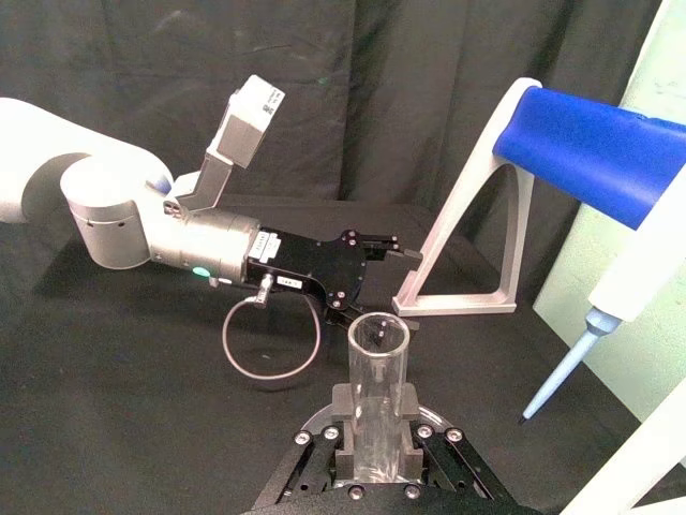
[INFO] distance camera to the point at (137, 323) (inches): 17.1
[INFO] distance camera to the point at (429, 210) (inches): 33.2
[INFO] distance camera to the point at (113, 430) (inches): 12.8
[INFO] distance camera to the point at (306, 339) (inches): 17.6
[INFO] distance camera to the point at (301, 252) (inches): 14.2
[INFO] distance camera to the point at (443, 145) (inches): 31.3
